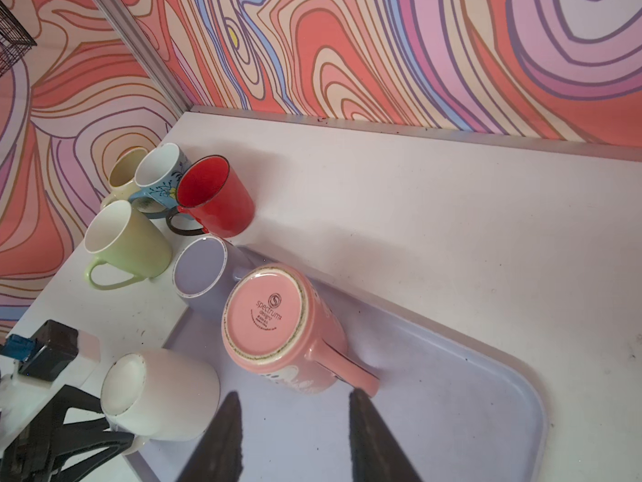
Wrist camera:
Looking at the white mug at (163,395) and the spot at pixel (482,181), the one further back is the spot at pixel (482,181).
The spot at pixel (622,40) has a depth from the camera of 309 millimetres.
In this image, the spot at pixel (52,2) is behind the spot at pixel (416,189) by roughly 87 millimetres.
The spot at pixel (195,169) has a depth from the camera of 437 millimetres.
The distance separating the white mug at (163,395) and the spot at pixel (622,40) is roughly 533 millimetres.
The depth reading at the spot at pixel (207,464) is 65 millimetres.
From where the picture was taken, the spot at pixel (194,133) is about 645 millimetres away.
